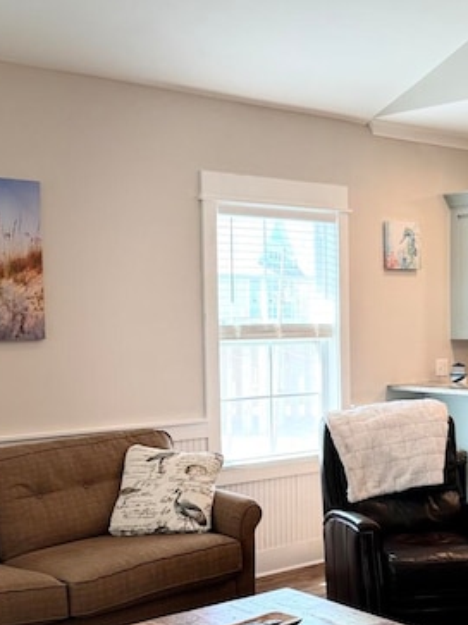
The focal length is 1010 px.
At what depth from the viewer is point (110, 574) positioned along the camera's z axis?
3878 millimetres

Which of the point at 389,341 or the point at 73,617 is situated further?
the point at 389,341

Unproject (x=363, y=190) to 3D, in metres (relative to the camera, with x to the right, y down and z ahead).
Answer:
(0.77, -0.72, 5.93)

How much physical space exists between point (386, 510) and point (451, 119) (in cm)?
244

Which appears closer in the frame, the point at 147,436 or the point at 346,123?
the point at 147,436

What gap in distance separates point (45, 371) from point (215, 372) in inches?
36.9

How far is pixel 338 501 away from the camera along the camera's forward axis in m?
4.51

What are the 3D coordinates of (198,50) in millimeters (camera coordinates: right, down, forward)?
(-154, -1214, 4821)

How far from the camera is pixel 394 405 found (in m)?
4.78

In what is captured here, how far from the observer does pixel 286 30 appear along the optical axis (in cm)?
473

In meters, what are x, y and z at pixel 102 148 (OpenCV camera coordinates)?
(-0.61, -0.77, 4.93)

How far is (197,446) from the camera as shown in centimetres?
522

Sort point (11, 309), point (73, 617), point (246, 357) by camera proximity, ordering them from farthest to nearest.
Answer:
point (246, 357) > point (11, 309) > point (73, 617)

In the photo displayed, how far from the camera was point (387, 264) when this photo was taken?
237 inches

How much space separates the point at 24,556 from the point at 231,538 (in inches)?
32.9

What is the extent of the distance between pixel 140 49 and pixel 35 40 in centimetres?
48

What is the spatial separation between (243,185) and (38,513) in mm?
2052

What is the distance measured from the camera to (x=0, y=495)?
4.27 meters

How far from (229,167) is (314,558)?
2.22m

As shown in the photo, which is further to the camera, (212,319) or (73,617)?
(212,319)

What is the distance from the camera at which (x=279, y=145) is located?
5.56 m

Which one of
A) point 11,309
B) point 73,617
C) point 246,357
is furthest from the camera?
point 246,357

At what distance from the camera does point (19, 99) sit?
4.68m
